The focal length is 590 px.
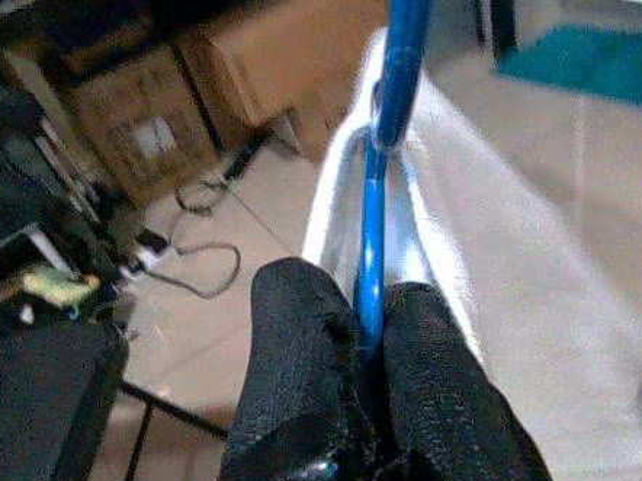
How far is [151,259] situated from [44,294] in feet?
0.88

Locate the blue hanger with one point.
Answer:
(389, 141)

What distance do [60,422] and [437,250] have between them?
75.9cm

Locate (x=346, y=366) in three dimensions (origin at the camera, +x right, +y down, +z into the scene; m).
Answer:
(0.003, 0.015, 0.068)

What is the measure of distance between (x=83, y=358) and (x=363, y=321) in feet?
2.67

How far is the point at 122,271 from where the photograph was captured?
59.12 inches

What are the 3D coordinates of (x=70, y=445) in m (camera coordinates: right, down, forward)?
(-0.304, 0.249, 0.700)

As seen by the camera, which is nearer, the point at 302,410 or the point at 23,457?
the point at 302,410

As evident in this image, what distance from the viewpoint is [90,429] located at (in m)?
0.73

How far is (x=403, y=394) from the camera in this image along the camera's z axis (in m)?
0.07

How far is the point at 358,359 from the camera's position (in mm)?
71

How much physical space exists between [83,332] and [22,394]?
0.375 ft

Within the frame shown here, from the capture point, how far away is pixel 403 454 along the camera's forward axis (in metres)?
0.06

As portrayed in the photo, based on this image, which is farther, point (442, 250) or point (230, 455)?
point (442, 250)

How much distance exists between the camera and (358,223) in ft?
0.34

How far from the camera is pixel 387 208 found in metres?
0.10

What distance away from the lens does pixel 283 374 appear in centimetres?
6.7

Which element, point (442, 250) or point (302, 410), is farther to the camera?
point (442, 250)
